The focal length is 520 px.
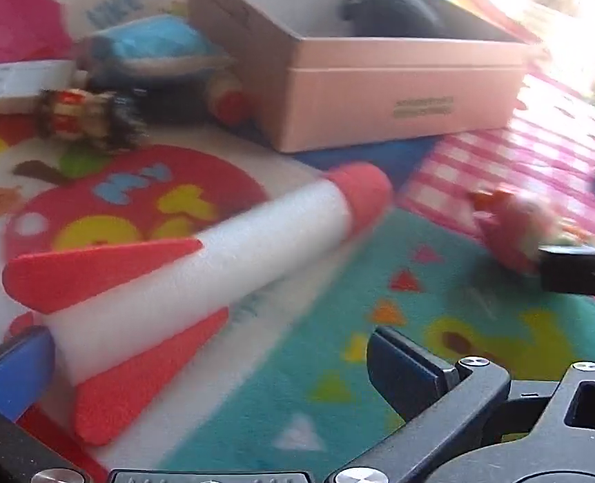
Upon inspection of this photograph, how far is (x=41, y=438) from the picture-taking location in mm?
141

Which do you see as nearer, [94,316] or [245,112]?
[94,316]

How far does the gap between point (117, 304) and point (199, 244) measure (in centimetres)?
3.5

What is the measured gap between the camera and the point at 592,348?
0.204 metres

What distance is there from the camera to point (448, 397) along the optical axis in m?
0.089

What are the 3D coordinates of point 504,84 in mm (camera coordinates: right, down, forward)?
(152, -108, 337)

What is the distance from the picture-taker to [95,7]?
14.65 inches

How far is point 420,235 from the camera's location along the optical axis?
25.3 centimetres

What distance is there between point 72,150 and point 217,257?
0.150 metres

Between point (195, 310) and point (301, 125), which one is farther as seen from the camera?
point (301, 125)

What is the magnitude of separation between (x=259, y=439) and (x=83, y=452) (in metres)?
0.056

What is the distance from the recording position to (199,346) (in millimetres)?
173

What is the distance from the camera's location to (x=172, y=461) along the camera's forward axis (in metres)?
0.146

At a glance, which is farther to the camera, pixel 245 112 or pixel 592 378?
pixel 245 112

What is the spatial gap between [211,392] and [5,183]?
0.162 meters

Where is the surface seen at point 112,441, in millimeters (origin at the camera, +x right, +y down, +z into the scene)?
(-56, 64, 147)

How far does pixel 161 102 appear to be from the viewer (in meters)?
0.298
